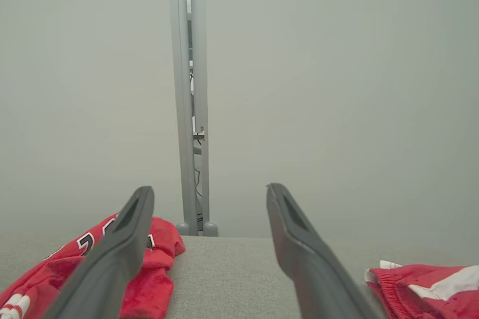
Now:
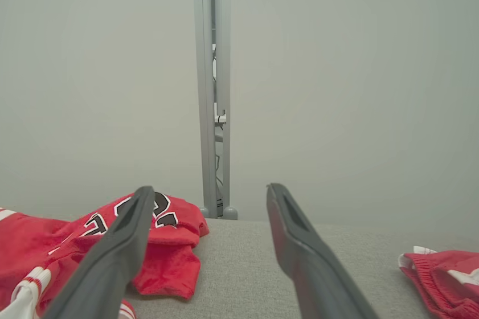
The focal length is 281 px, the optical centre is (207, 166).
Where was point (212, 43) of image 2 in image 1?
[189, 59]
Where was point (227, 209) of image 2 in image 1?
[207, 225]
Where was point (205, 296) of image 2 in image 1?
[177, 317]
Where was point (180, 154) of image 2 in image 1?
[159, 168]
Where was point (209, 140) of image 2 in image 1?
[187, 155]
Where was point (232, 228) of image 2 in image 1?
[207, 245]
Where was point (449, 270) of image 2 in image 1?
[410, 284]
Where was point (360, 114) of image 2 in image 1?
[332, 128]
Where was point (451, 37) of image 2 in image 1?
[415, 56]
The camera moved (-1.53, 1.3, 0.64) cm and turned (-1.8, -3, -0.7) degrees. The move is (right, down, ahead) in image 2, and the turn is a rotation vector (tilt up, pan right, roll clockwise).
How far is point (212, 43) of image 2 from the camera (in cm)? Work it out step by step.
Match in image 1: (189, 59)
Lens distortion: small
Corrected for the turn = (189, 59) rotated by (1.8, 3, 0.7) degrees = (205, 49)
Disparity in x = 205 - 212 = -7 px, too small to triangulate
Estimated depth ≈ 64.2 cm
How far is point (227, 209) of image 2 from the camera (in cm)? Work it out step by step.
Match in image 1: (207, 225)
Lens distortion: small
Corrected for the turn = (207, 225) rotated by (1.8, 3, 0.7) degrees = (221, 216)
Disparity in y = 216 - 209 = 7 px, too small to triangulate
Estimated depth ≈ 74.9 cm
